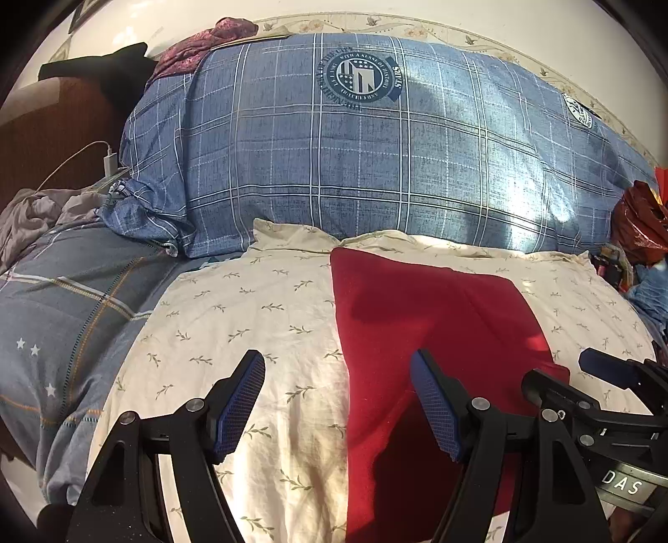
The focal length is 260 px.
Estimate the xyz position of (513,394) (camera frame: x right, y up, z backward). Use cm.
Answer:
(12.0, -7.5, -13.3)

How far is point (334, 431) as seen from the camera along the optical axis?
0.175 metres

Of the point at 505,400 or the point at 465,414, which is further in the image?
the point at 505,400

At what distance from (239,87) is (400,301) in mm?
478

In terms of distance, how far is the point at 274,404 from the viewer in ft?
0.622

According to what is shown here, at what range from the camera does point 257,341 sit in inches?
9.95

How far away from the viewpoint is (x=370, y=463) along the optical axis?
0.119 meters

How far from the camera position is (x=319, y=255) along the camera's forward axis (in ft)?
1.312

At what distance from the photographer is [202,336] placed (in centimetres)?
25.3

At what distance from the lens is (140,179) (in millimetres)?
389

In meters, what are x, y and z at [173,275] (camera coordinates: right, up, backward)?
(-0.291, 0.014, -0.396)

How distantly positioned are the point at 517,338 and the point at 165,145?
620 mm

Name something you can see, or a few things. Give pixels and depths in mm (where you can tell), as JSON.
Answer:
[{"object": "crumpled grey cloth", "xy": [29, 212]}, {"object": "large blue plaid pillow", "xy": [376, 167], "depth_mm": 404}, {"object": "cream pillow", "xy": [233, 329], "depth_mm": 265}, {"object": "white charger cable", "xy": [110, 160]}, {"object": "grey-blue checked quilt", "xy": [63, 329]}]

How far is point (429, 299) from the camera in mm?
208

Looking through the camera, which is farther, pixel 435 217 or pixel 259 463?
pixel 435 217

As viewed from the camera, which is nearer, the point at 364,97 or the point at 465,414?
the point at 465,414

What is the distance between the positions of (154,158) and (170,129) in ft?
0.228

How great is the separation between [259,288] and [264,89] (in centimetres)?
36.6
